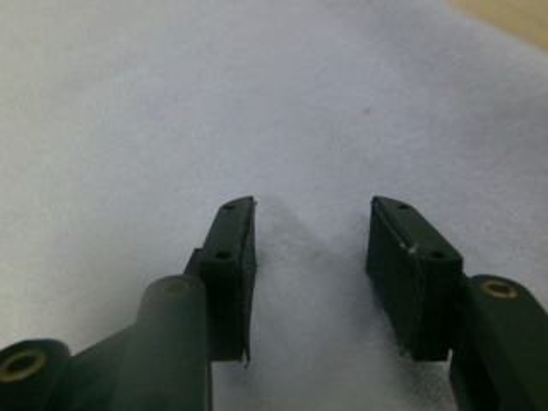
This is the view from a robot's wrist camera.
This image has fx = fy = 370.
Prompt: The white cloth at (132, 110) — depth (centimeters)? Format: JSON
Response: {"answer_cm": 17.5}

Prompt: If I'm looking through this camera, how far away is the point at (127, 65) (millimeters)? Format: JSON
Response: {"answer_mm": 189}

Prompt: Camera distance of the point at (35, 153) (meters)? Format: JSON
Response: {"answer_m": 0.171}

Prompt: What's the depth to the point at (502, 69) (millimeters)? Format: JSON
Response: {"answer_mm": 156}

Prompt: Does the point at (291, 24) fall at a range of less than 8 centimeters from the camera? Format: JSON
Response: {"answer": false}

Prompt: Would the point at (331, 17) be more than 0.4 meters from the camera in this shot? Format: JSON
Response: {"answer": false}

